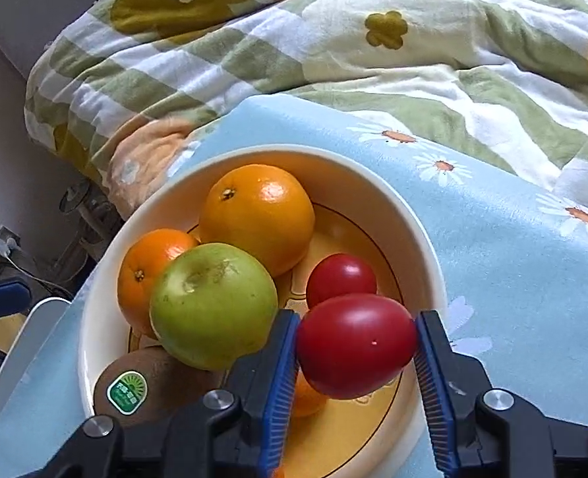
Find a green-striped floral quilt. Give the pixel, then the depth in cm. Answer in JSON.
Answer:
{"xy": [451, 35], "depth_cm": 47.9}

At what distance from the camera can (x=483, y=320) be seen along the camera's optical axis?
0.566 ft

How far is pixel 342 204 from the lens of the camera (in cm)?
20.9

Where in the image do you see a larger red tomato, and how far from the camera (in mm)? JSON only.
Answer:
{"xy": [356, 345], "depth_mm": 101}

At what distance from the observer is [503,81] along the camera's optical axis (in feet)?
1.425

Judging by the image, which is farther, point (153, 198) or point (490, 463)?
point (153, 198)

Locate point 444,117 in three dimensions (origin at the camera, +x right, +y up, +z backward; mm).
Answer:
(160, 132, -402)

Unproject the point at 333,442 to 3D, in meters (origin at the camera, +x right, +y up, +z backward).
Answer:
(0.015, -0.091, -0.165)

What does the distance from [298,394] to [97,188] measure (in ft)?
3.846

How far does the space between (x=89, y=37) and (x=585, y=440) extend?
94.0 centimetres

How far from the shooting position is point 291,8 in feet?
1.928

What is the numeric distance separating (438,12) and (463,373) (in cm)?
56.0

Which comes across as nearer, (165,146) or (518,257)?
(518,257)

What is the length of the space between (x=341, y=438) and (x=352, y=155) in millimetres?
162

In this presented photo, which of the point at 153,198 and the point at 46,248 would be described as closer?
the point at 153,198

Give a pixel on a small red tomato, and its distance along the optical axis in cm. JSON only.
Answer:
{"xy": [340, 279], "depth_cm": 17.4}

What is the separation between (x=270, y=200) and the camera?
0.599 ft

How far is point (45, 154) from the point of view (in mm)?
1076

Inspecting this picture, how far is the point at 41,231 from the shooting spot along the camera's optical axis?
1191mm

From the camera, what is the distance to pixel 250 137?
284 millimetres
